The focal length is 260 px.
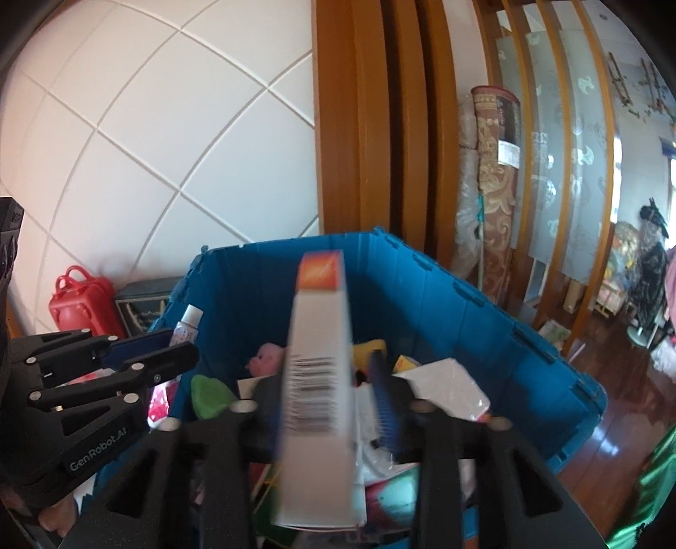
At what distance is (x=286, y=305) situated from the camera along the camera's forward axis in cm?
61.2

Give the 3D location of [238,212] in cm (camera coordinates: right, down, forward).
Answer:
(-29.2, -23.6, 75.6)

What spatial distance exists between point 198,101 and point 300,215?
517 millimetres

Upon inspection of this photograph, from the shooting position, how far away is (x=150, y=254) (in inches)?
27.69

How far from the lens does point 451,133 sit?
0.692m

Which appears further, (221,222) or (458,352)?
(221,222)

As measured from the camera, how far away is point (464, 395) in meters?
0.122

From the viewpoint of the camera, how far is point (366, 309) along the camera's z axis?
63.0 centimetres

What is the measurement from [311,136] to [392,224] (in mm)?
385

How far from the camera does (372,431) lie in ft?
0.389

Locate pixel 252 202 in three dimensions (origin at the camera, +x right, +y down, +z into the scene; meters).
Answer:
(-0.248, -0.266, 0.757)

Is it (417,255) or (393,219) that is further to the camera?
(393,219)

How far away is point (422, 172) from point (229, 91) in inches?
25.83

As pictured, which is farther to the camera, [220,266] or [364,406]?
[220,266]

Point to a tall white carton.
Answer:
(319, 379)

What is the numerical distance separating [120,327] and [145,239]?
0.981 feet

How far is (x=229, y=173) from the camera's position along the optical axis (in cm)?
69.7

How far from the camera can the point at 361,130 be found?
0.649m

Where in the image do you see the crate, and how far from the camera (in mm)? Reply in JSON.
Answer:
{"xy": [444, 304], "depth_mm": 352}
